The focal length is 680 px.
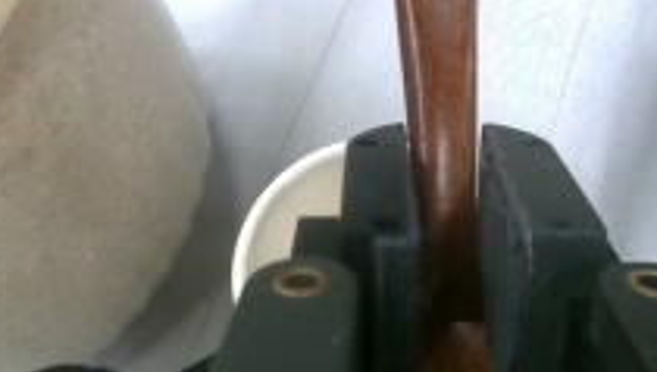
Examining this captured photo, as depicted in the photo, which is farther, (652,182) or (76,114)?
(652,182)

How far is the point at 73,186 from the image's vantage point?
0.559 ft

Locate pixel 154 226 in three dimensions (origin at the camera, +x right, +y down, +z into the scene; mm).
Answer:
(-51, 13, 210)

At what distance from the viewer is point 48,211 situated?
0.17m

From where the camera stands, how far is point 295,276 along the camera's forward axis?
0.267 ft

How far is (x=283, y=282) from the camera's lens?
80 millimetres

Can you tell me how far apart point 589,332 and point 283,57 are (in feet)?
0.70

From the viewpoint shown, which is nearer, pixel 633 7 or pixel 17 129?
pixel 17 129

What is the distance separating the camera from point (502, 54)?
25.2 centimetres

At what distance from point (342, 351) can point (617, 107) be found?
0.20 m

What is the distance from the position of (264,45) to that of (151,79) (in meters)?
0.09

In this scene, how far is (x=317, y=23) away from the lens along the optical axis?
0.28 metres

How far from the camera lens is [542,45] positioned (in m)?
0.25

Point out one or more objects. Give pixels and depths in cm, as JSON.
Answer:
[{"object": "brown wooden spoon", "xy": [442, 107], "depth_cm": 9.9}]

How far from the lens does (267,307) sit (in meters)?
0.07

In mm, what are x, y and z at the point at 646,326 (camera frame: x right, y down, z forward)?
(34, 15, 68)

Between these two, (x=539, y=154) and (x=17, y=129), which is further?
(x=17, y=129)
